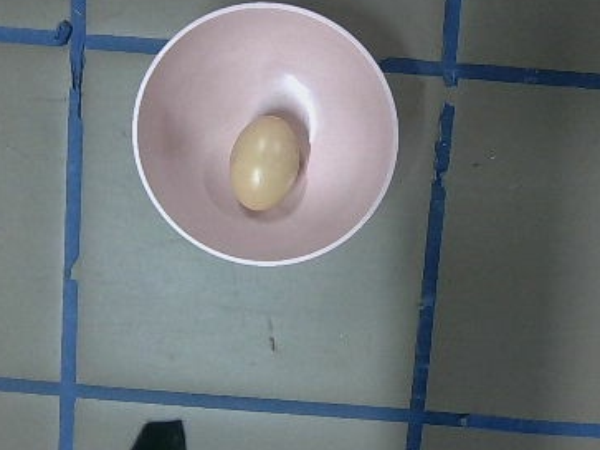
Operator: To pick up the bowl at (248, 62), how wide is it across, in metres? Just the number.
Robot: 0.150
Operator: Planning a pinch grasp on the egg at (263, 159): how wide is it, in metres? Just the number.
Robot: 0.042
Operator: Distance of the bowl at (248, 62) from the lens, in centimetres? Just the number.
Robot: 48.3
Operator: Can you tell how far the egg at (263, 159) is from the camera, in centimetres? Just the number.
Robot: 46.3
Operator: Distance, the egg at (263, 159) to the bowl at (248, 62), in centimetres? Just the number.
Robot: 6.6
